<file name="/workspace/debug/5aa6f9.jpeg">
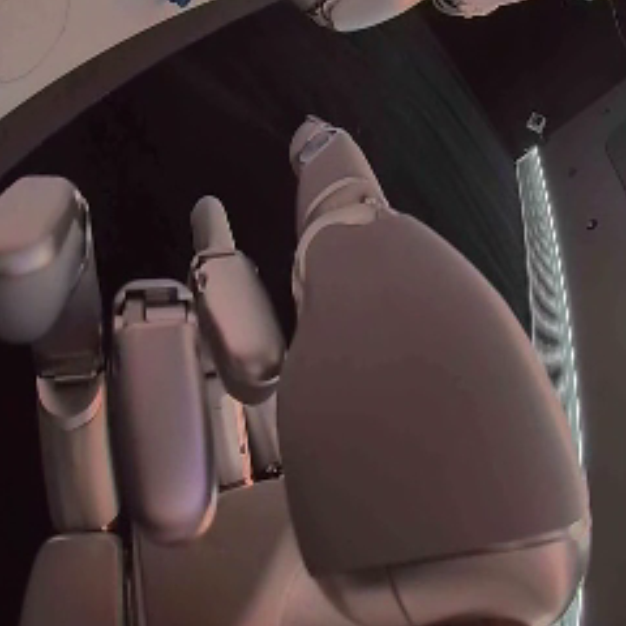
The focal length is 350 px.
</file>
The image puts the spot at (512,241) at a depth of 230 cm.
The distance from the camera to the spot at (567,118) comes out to 250 cm.
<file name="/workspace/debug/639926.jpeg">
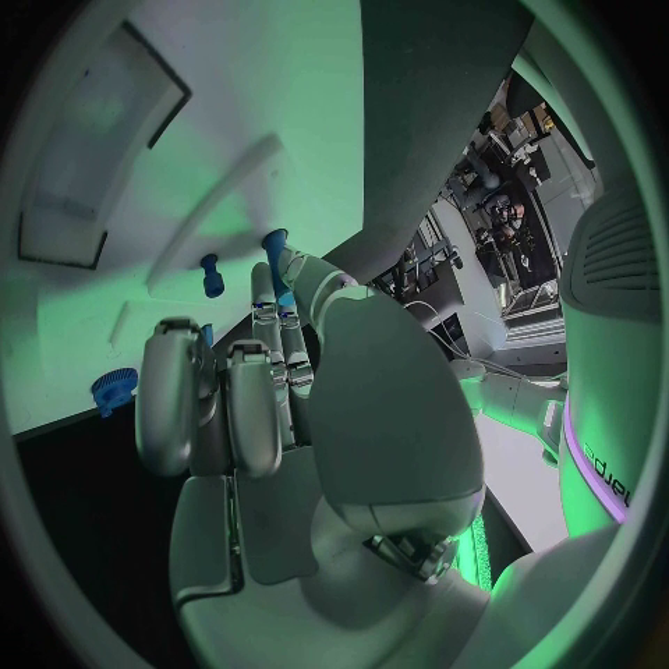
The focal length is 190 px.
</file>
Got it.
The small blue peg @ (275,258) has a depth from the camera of 13 cm.
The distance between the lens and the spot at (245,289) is 18 cm.
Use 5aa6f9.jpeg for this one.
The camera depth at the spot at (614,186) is 194 cm.
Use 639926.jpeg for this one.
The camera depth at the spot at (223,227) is 9 cm.
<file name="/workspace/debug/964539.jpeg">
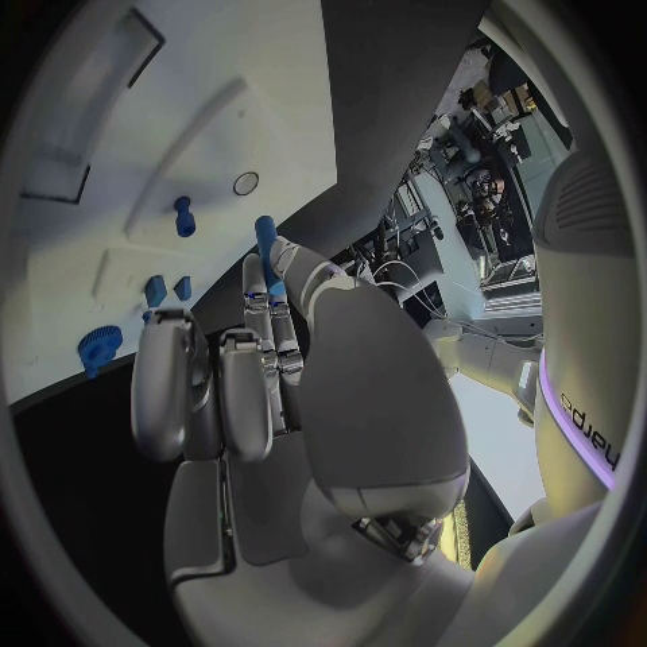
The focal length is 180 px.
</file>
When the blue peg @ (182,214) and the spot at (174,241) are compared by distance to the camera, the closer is the blue peg @ (182,214).
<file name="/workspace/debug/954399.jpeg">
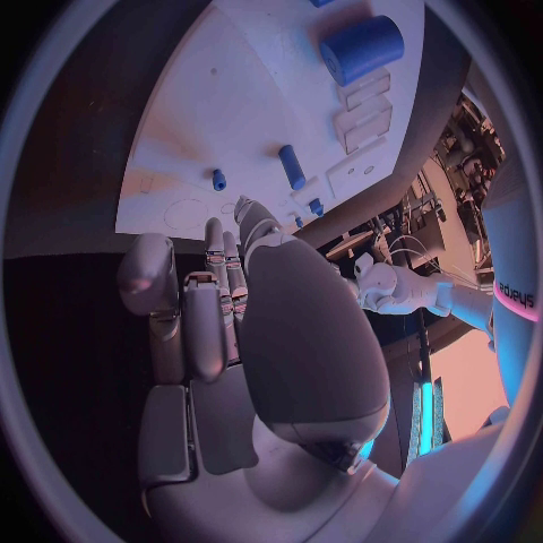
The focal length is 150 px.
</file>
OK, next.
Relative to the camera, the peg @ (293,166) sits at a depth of 14 cm.
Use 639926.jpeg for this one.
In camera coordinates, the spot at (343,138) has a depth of 9 cm.
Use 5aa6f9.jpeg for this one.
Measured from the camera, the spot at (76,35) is 19 cm away.
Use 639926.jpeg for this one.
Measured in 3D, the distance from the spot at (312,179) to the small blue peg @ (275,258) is 5 cm.
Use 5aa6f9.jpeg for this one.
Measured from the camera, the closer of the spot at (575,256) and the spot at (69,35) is the spot at (69,35).
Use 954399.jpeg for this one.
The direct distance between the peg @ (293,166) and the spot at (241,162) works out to 6 cm.
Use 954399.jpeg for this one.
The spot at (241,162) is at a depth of 15 cm.
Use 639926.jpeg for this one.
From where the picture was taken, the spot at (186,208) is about 7 cm away.
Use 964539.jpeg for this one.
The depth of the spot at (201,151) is 8 cm.
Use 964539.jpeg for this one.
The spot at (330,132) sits 13 cm from the camera.
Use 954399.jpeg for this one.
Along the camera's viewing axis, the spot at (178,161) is 12 cm out.
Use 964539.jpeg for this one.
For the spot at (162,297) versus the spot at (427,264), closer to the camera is the spot at (162,297).
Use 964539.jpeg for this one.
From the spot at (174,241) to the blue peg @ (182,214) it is 4 cm.
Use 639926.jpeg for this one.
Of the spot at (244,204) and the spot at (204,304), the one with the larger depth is the spot at (204,304).
